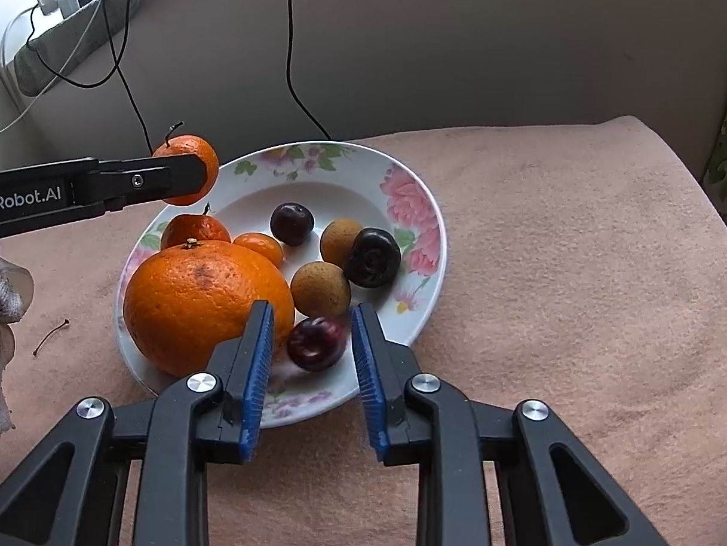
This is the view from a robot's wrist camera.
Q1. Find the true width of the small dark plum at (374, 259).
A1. Approx. 23 millimeters

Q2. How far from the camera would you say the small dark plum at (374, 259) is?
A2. Approx. 160 millimeters

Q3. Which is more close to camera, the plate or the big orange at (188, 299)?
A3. The big orange

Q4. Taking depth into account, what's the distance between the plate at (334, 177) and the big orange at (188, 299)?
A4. Approx. 129 millimeters

